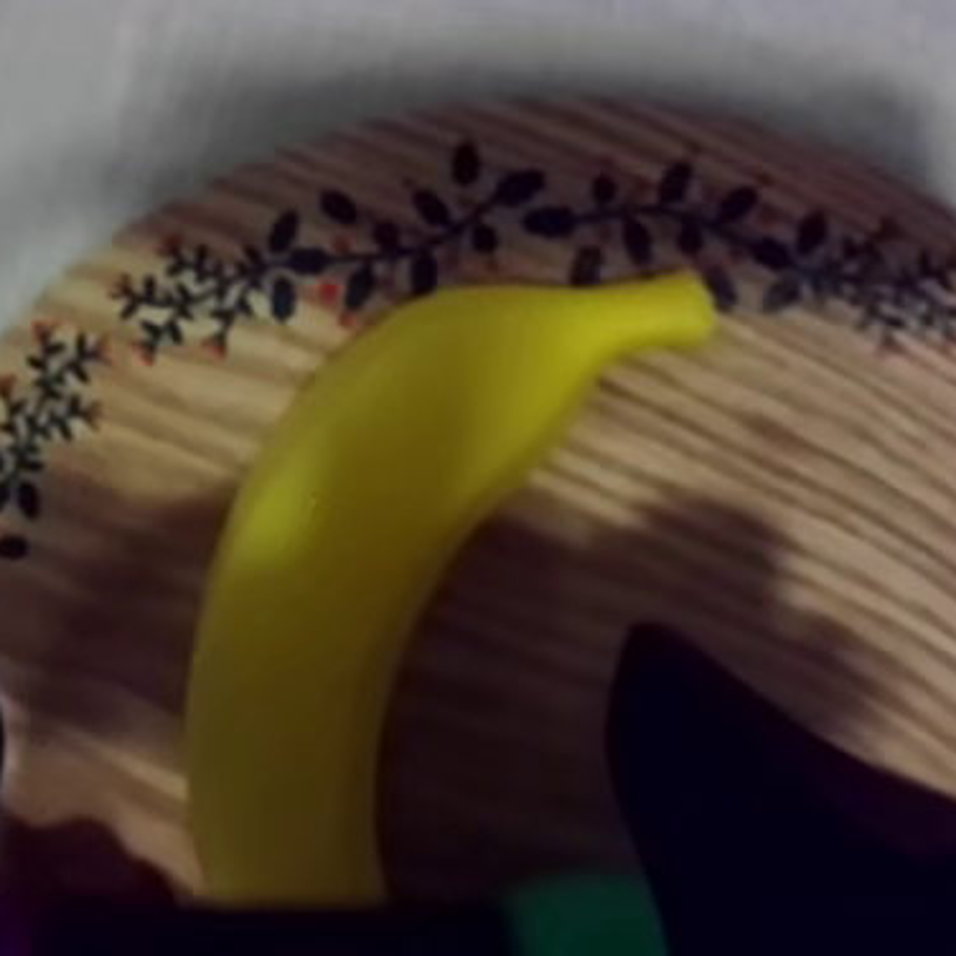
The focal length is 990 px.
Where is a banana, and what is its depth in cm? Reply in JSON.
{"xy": [352, 586], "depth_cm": 14.2}
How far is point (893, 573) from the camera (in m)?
0.151
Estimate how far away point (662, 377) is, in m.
0.158
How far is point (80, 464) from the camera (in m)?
0.181
